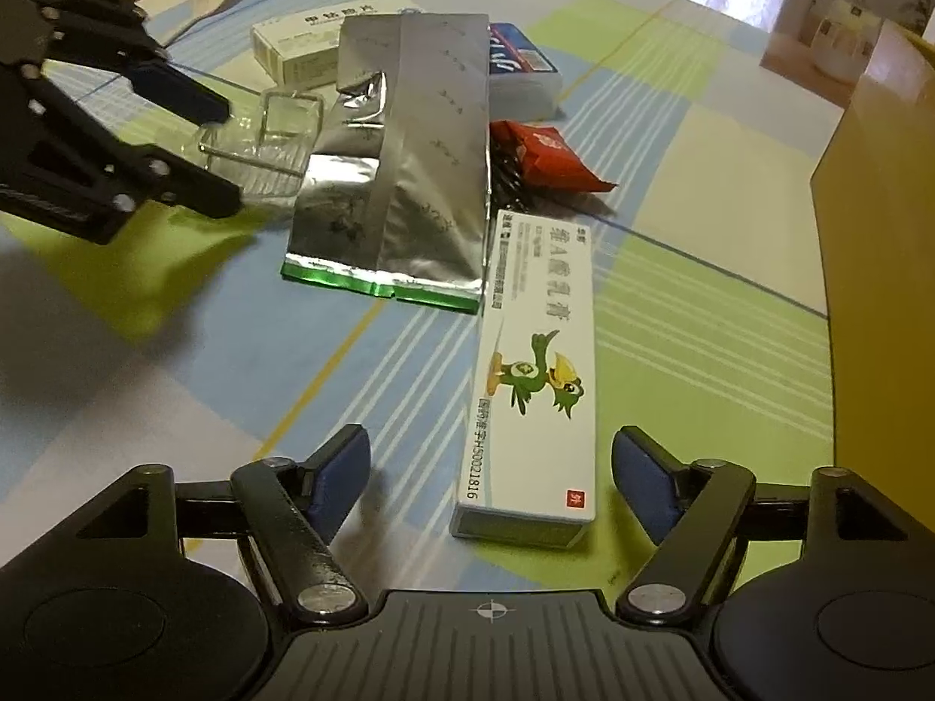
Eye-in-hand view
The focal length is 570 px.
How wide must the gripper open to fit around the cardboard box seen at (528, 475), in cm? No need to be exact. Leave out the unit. 4
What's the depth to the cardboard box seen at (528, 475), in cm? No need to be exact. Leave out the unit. 15
